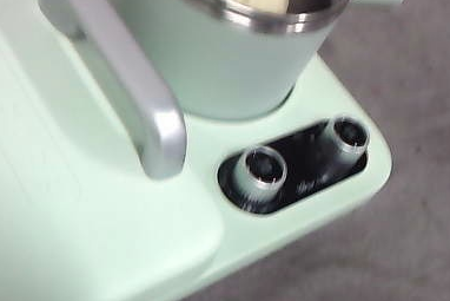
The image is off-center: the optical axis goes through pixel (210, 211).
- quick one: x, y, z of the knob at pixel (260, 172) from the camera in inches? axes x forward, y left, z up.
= (13.6, -1.3, 1.0)
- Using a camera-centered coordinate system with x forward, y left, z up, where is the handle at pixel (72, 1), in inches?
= (11.8, 3.0, 4.6)
